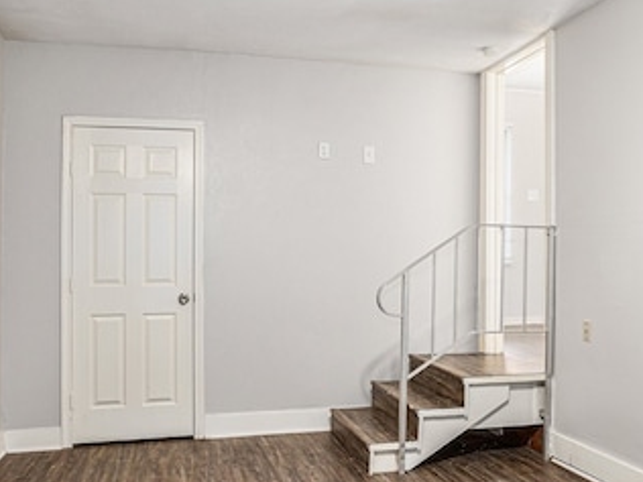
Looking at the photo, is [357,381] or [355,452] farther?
[357,381]

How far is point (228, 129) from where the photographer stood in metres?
4.92

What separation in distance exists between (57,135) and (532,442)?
11.8 feet

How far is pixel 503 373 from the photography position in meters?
4.17

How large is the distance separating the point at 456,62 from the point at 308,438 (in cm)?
279

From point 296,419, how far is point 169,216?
163 centimetres

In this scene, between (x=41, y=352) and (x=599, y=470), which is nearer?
(x=599, y=470)

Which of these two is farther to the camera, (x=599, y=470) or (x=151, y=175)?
(x=151, y=175)

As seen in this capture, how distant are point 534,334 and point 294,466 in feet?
9.03

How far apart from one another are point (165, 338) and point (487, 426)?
7.05 ft

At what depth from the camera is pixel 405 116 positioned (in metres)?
5.20

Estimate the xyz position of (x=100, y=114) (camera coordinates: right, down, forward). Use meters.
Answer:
(-1.42, -0.81, 4.74)

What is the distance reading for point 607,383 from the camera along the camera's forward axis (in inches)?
146

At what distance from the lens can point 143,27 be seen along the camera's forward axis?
436 cm

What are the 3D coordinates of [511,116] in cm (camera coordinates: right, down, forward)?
(190, -123, 707)

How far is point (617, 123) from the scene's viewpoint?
3.69 m

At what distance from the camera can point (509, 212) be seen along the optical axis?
7105mm

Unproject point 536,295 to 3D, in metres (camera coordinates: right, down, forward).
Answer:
(2.12, 0.54, 6.93)

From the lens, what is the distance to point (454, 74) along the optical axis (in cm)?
529

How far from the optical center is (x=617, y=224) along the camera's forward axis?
12.1 ft

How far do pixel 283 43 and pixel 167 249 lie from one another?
1.54m
